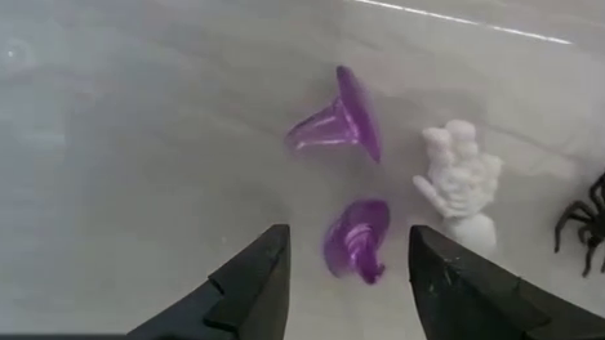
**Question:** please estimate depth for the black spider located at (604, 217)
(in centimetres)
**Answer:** 12 cm or so.

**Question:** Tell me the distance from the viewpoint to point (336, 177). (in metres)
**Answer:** The camera is 0.11 m from point (336, 177).

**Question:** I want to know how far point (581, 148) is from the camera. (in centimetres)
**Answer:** I'd say 11 cm.

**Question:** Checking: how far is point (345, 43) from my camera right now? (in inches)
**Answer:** Approximately 4 in.

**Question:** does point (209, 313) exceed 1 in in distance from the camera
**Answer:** yes

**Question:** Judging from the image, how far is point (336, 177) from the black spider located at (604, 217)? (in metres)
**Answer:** About 0.08 m, straight-line.

